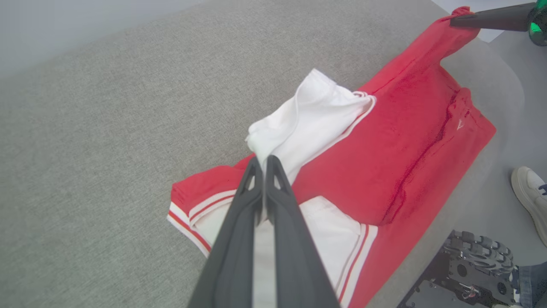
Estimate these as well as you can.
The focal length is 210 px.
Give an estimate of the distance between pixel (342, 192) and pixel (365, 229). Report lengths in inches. Roughly 1.7 in in a straight line.
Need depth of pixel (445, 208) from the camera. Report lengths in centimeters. Around 26.6 cm.
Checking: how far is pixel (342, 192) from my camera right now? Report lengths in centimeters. The camera is 22.9 cm from pixel (342, 192).
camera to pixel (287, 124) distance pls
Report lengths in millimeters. The camera is 121 mm from pixel (287, 124).
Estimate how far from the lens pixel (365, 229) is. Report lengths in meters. The depth is 0.213 m.
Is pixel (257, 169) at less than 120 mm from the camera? yes
